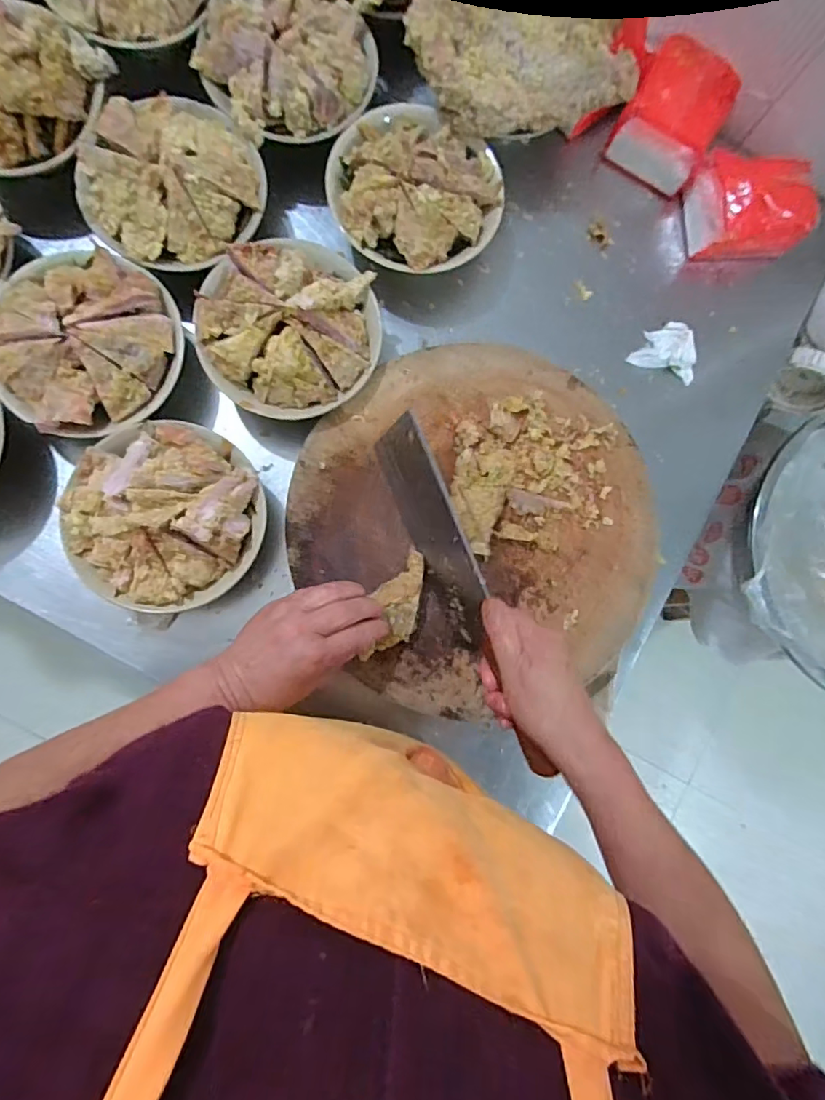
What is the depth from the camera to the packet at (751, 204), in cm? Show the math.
Edge pixels: (682, 205), (820, 204)
True span parallel to the image plane: about 14.3 cm
Span in pixels = sqrt((820 - 682)^2 + (205 - 204)^2) = 138 px
Focal length: about 540 px
Depth = focal length * true span / span in pixels = 540 * 14.3 / 138 = 56.0 cm
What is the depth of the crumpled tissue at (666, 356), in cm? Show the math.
Edge pixels: (628, 355), (693, 380)
True span parallel to the image plane: about 7.3 cm
Span in pixels = sqrt((693 - 628)^2 + (380 - 355)^2) = 70 px
Depth = focal length * true span / span in pixels = 540 * 7.3 / 70 = 56.3 cm
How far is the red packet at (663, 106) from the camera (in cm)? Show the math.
Edge pixels: (711, 49), (633, 178)
True span parallel to the image plane: about 15.6 cm
Span in pixels = sqrt((711 - 633)^2 + (178 - 49)^2) = 151 px
Depth = focal length * true span / span in pixels = 540 * 15.6 / 151 = 55.8 cm
